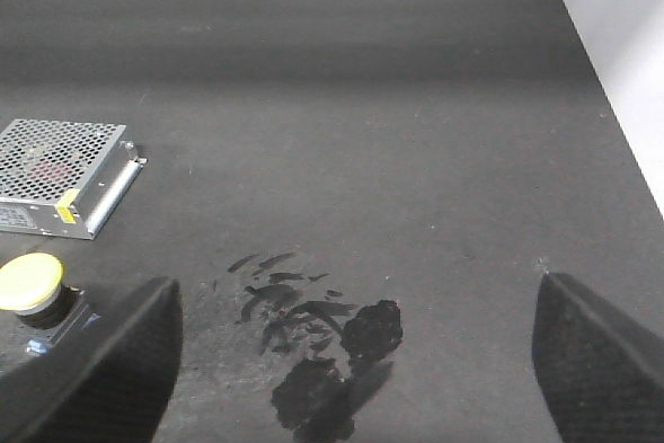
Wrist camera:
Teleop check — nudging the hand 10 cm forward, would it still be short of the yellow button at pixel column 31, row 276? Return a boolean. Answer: True
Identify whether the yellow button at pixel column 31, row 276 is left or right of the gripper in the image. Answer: Left.
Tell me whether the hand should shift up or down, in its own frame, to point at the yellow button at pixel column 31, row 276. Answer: Down.
